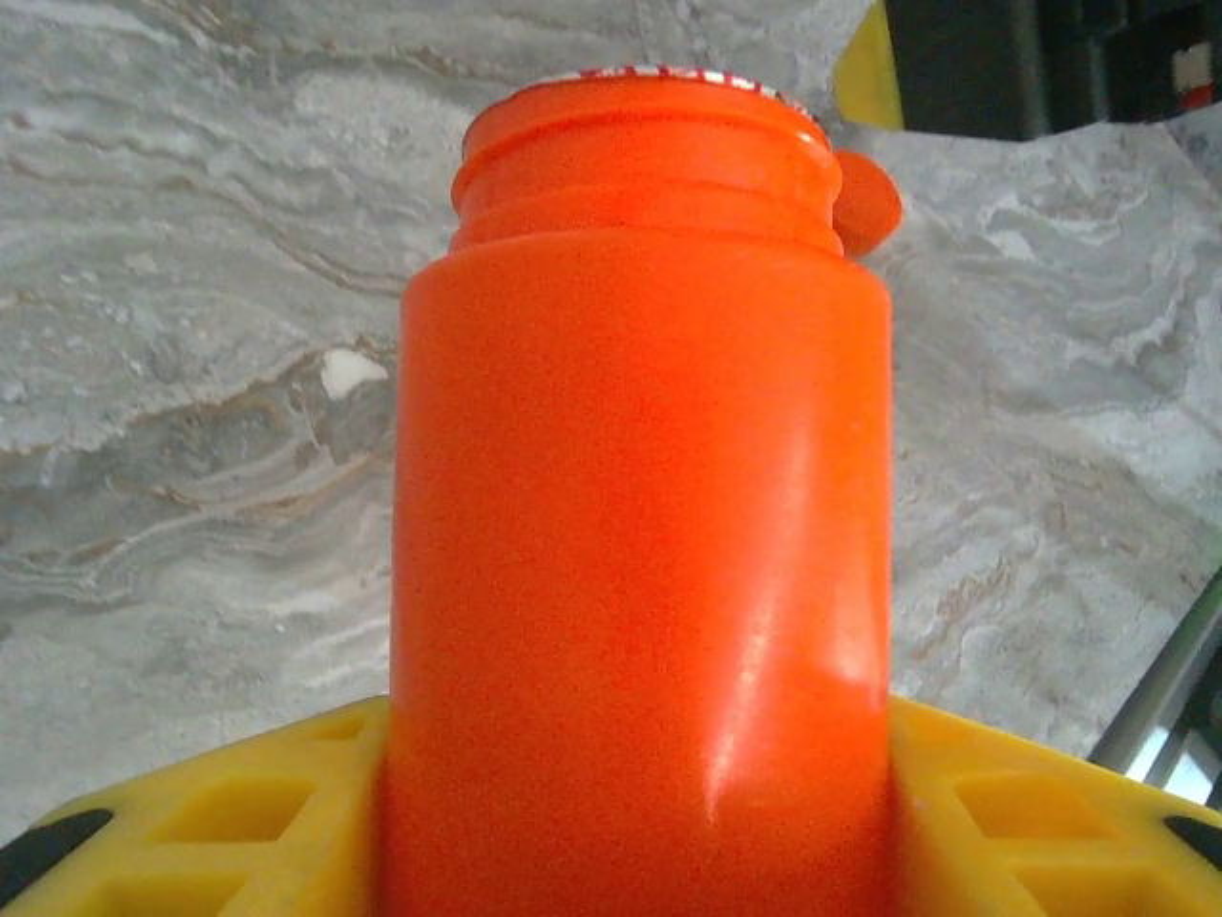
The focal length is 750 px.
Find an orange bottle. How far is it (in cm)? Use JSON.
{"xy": [640, 516], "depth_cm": 6.0}
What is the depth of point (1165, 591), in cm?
36.9
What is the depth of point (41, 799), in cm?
19.5
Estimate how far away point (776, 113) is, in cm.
6.9
